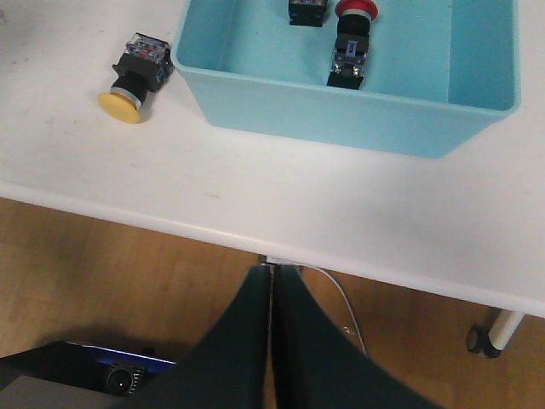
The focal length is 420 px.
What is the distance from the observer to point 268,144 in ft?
1.26

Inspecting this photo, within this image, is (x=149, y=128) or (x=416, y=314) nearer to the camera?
(x=149, y=128)

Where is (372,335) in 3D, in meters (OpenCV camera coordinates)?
(0.281, 0.385, 1.155)

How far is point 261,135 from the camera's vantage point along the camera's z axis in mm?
388

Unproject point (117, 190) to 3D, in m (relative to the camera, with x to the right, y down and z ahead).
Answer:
(-0.135, -0.004, 0.371)

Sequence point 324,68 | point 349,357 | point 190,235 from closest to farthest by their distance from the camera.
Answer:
point 349,357 < point 190,235 < point 324,68

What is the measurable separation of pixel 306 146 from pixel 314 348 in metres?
0.32

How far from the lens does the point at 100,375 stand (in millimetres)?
909

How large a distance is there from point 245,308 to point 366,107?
24.1cm

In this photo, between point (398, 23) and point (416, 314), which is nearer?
point (398, 23)

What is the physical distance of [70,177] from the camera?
37.4cm

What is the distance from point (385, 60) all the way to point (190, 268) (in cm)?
88.3

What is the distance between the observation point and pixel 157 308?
1124mm

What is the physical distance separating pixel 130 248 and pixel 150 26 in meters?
0.85

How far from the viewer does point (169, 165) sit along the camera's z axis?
0.38m

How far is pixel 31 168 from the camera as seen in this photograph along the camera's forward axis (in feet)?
1.24

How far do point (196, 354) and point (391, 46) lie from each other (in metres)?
0.40

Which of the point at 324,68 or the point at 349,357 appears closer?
the point at 349,357

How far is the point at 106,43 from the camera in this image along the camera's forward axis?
0.42 meters

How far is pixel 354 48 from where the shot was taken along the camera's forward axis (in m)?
0.36

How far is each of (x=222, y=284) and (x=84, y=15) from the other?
2.742ft

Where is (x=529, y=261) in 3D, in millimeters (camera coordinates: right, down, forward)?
(215, 55, 351)

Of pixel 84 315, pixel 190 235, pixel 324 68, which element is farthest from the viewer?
pixel 84 315
